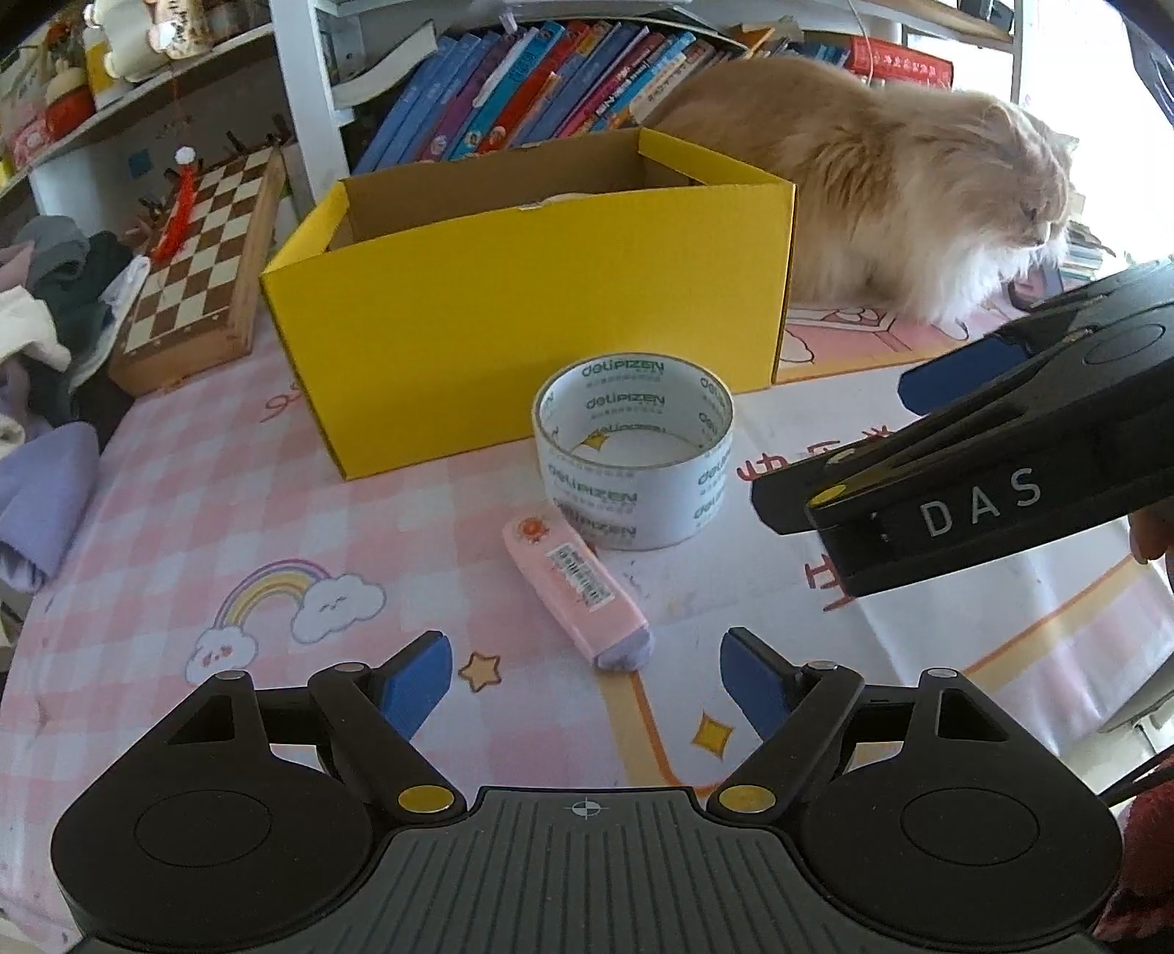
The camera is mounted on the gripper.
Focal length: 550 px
**Question:** If the image were rotated 180 degrees, which side would the fluffy orange cat be on, right or left?
**Answer:** left

**Question:** If the chessboard at column 199, row 250 is the target, which direction of camera turn would worsen the aim, right or left?
**Answer:** right

